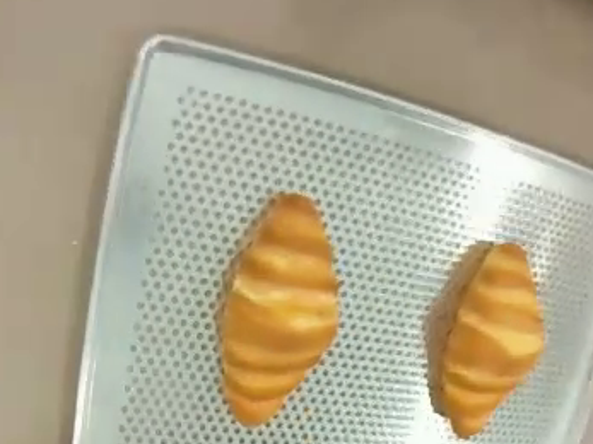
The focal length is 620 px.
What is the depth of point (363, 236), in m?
0.407
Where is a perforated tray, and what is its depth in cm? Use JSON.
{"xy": [226, 128], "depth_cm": 35.9}
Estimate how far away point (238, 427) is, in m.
0.413
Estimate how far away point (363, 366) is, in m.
0.433
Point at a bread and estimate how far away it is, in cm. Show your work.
Pixel: (281, 306)
Edge pixels: (278, 195), (278, 410)
Size in the image = 410 - 195 = 215 px
Physical size: about 13.2 cm
Depth = focal length * physical size / size in the image = 620 * 13.2 / 215 = 38.1 cm
